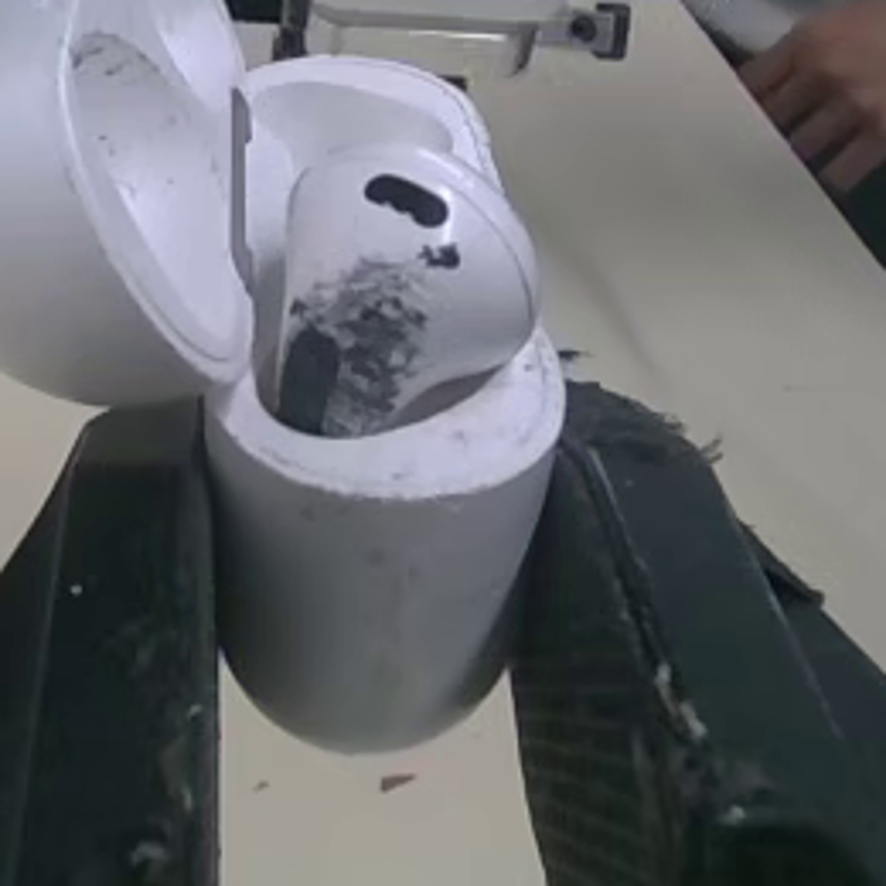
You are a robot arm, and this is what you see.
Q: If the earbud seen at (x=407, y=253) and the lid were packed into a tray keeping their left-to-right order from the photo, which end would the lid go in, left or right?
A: left
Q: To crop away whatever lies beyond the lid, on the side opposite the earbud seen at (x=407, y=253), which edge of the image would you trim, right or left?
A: left
